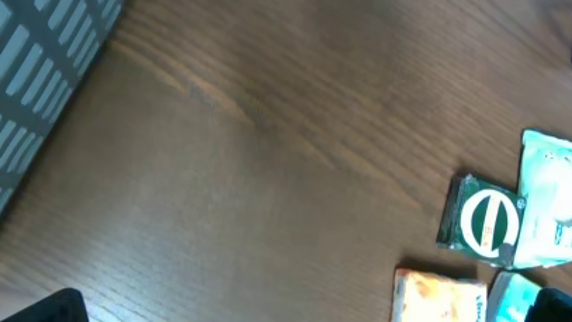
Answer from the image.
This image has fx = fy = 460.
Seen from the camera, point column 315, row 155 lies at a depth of 0.379 m.
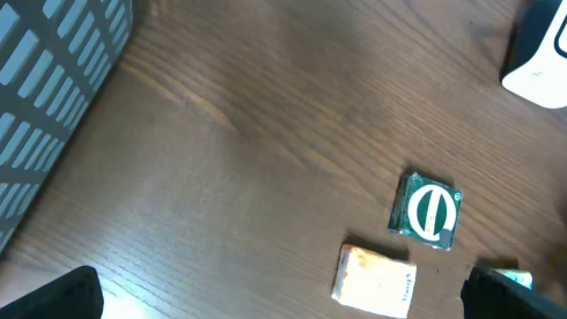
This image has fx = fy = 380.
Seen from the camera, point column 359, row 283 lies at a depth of 0.352 m.
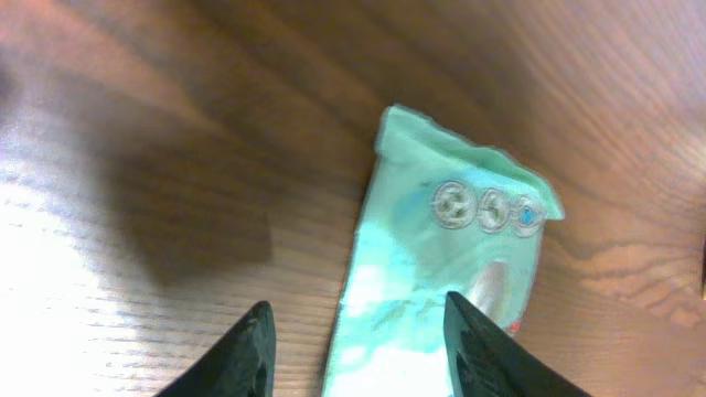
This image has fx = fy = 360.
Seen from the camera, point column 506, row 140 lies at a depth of 0.160 m.
